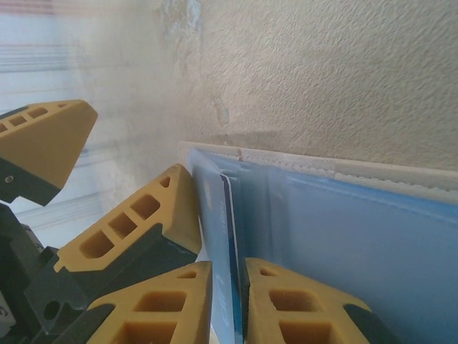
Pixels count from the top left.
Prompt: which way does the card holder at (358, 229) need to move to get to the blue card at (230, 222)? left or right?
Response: left

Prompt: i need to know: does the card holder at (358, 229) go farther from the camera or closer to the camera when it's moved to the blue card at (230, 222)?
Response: farther

